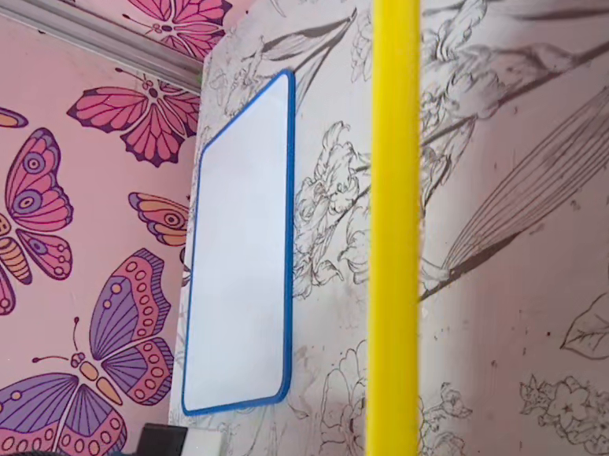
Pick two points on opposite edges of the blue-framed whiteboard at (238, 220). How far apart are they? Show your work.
Actual size ≈ 29.7 cm
Edges: (235, 408), (240, 111)
Size in the image = √((240 - 235)² + (408 - 111)²) = 297 px
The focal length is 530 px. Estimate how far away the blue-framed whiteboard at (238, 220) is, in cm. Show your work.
Depth = focal length · actual size / size in the image = 530 · 29.7 / 297 = 53.0 cm
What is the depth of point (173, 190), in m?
0.746
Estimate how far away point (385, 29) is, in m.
0.069
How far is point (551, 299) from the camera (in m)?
0.263
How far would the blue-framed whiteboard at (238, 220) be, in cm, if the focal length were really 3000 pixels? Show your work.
Depth = focal length · actual size / size in the image = 3000 · 29.7 / 297 = 300.0 cm
